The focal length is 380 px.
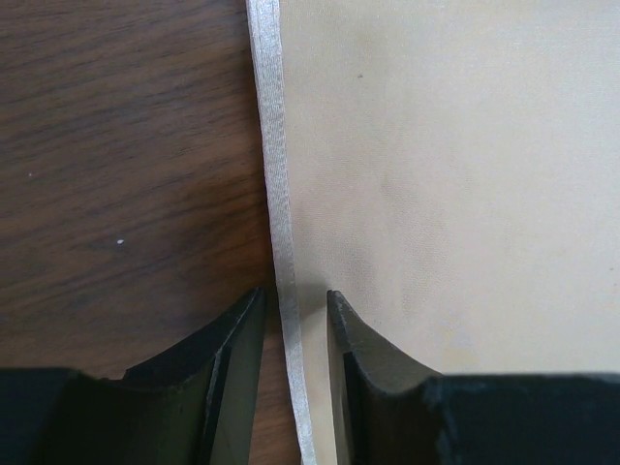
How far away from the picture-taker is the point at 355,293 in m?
0.158

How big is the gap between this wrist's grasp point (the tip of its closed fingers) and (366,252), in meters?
0.034

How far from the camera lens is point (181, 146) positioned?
0.128 meters

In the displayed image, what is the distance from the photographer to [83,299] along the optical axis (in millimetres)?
141

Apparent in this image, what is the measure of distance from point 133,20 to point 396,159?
0.097m

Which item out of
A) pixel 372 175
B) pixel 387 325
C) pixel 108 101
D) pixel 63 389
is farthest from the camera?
pixel 387 325

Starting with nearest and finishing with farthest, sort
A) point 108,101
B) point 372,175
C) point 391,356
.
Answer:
point 391,356 < point 108,101 < point 372,175

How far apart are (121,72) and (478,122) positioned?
12.4 cm

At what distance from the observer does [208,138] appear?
0.421 feet

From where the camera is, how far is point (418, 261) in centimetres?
15.7

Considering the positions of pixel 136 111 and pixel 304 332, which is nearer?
pixel 136 111

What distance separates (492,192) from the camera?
5.95 inches

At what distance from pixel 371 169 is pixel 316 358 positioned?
8.6 centimetres

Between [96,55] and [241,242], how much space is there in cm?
7.6

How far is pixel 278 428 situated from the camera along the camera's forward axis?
17.7 centimetres

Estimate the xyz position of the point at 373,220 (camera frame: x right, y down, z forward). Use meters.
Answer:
(0.022, -0.006, 0.148)

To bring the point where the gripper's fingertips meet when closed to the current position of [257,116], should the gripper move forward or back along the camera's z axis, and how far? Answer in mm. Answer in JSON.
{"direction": "back", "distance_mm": 20}

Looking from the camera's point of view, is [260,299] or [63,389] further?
[260,299]

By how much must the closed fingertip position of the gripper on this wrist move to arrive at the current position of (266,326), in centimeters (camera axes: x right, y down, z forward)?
(-1.2, 1.4, 1.0)

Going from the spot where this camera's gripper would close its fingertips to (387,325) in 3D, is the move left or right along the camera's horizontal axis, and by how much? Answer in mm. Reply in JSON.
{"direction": "right", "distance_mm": 39}

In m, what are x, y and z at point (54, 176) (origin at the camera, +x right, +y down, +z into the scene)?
(-0.088, -0.020, 0.125)

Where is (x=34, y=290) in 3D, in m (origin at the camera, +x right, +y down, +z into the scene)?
(-0.104, 0.020, 0.137)

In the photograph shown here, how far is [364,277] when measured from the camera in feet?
0.511

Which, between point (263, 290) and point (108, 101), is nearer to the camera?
point (108, 101)

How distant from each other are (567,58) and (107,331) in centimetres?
20.2

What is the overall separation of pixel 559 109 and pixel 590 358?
131 millimetres

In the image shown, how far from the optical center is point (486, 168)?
14.7 centimetres
